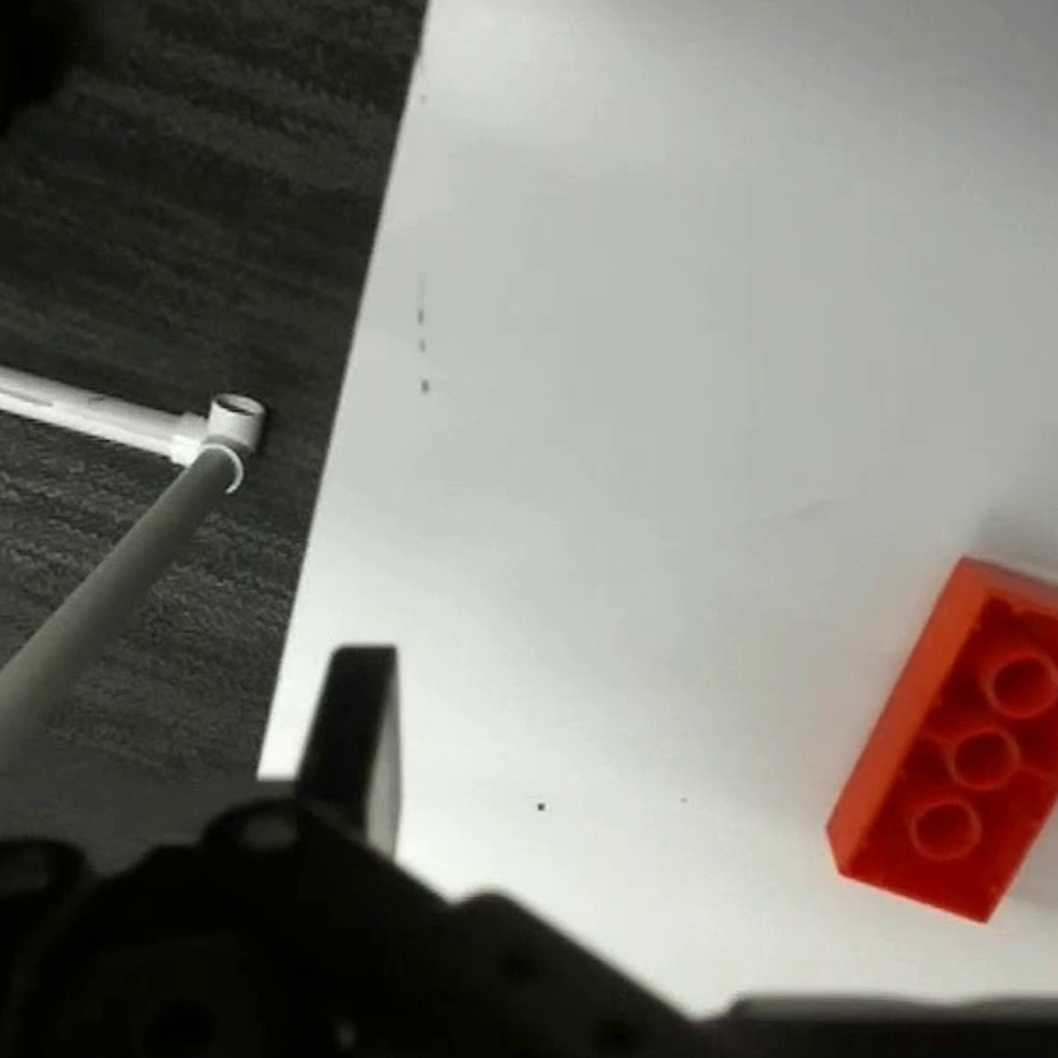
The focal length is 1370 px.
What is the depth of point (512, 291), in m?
0.257
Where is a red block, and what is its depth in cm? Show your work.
Pixel: (1019, 665)
Edges: (904, 895), (1057, 589)
Size in the image = √((1057 - 904)² + (895 - 589)²) = 342 px
Real size ≈ 6.7 cm
Distance from the camera = focal length × real size / size in the image = 1370 × 6.7 / 342 = 26.8 cm
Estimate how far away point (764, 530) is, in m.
0.270
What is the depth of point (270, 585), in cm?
117.1
